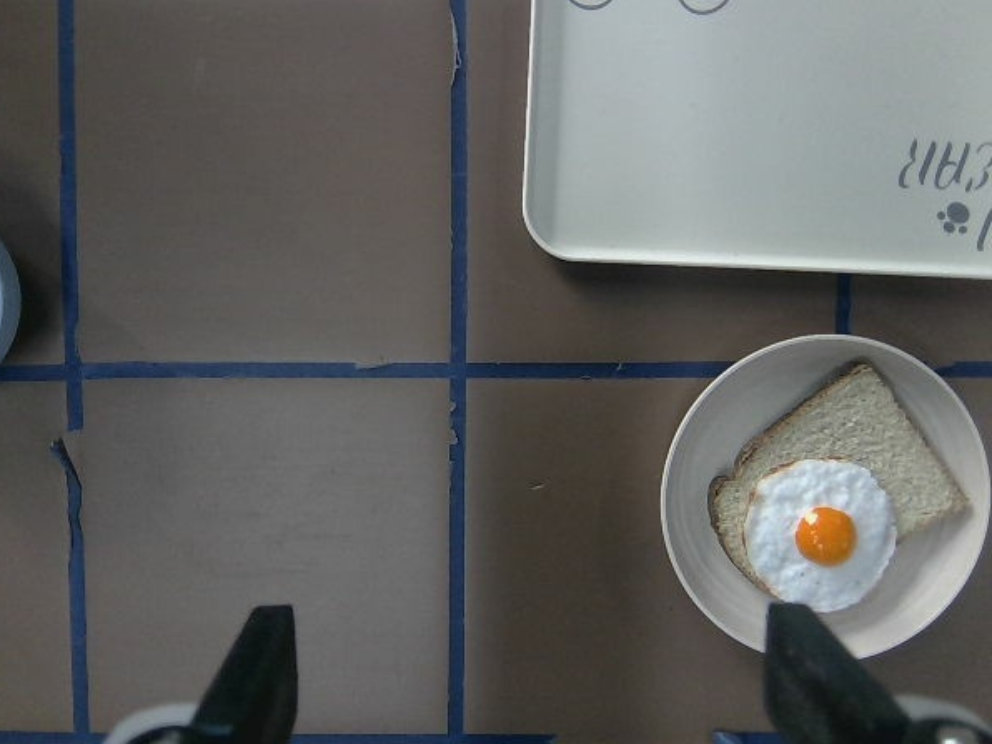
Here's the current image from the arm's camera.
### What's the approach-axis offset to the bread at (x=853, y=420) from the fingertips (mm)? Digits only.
304

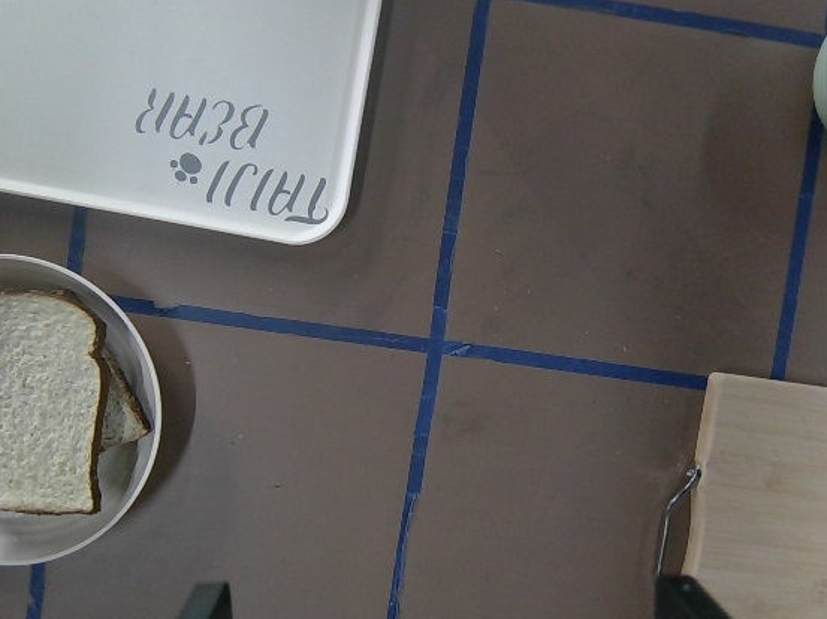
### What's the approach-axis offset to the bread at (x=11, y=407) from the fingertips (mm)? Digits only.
267

